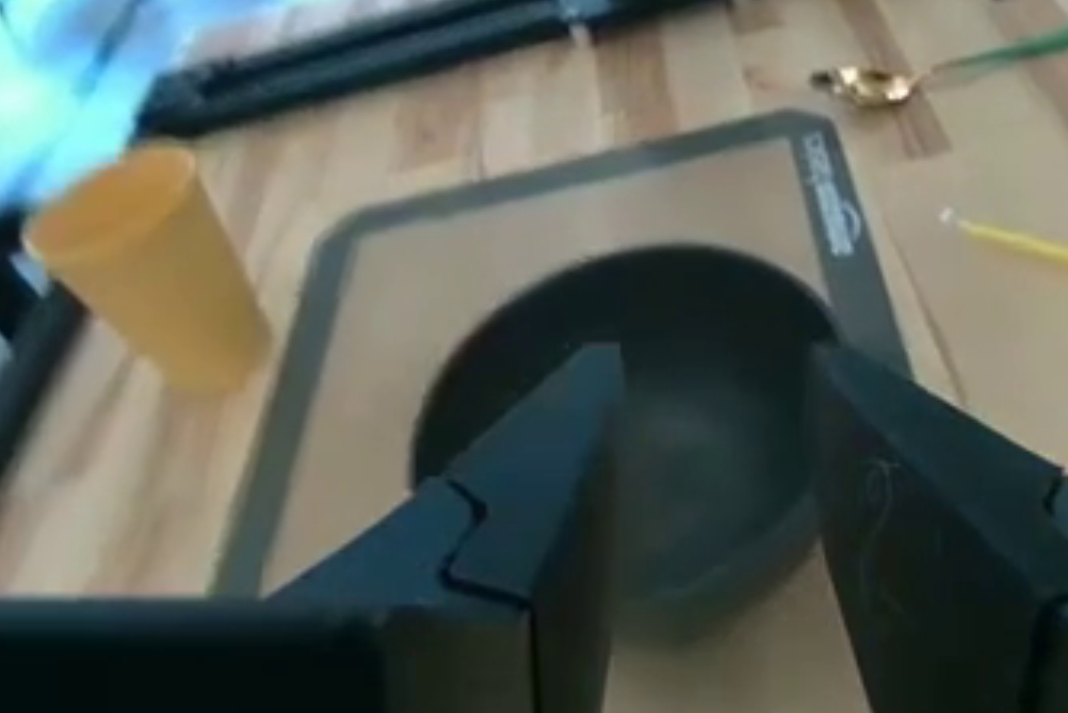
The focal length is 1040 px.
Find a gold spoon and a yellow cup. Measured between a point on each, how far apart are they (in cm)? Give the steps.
Gold spoon: at (858, 84), depth ~ 57.0 cm
Yellow cup: at (126, 238), depth ~ 45.5 cm
Gap across the image ~ 35.8 cm
Depth gap = 57.0 - 45.5 = 11.5 cm
Total distance = sqrt(gap across the image**2 + depth gap**2) = sqrt(35.8**2 + 11.5**2) = 37.6 cm
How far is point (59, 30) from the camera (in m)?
3.419
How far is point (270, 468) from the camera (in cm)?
47.3
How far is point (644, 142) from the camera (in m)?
0.589
